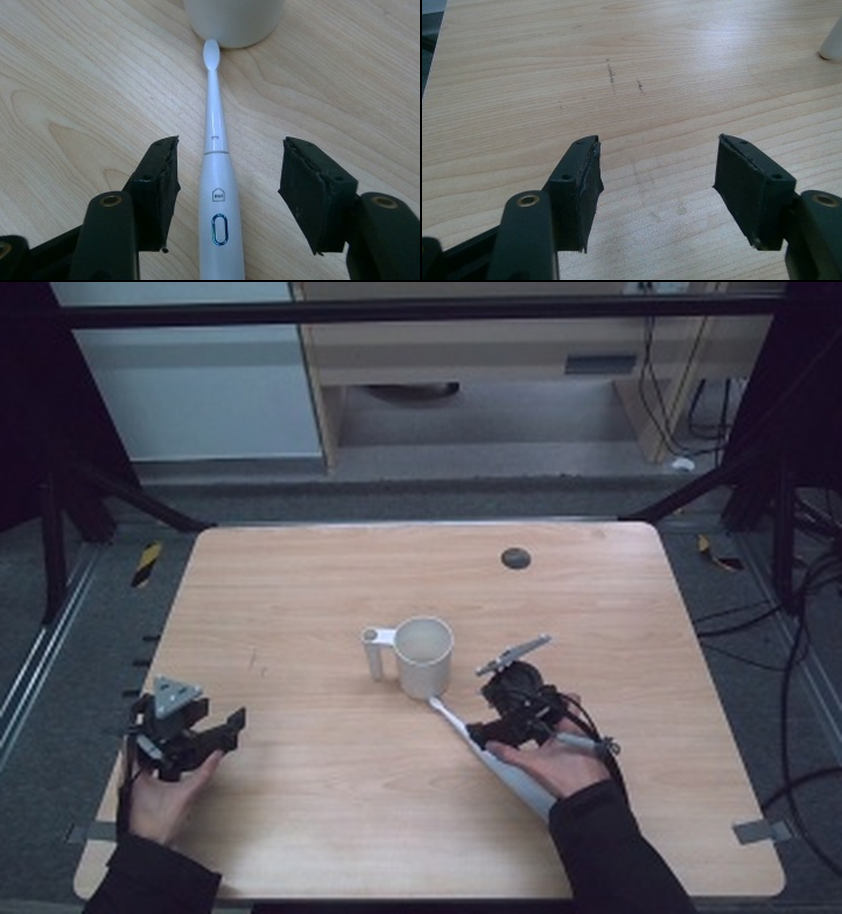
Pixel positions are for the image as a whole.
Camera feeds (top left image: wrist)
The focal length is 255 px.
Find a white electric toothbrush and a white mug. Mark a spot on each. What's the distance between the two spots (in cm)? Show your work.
White electric toothbrush: at (216, 175), depth ≈ 14.4 cm
White mug: at (236, 20), depth ≈ 15.5 cm
Gap in the image plane ≈ 9.4 cm
Depth gap = 15.5 - 14.4 = 1.1 cm
Distance = √(gap in the image plane² + depth gap²) = √(9.4² + 1.1²) = 9.5 cm
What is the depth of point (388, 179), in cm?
15.8
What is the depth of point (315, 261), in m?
0.150
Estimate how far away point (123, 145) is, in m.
0.175
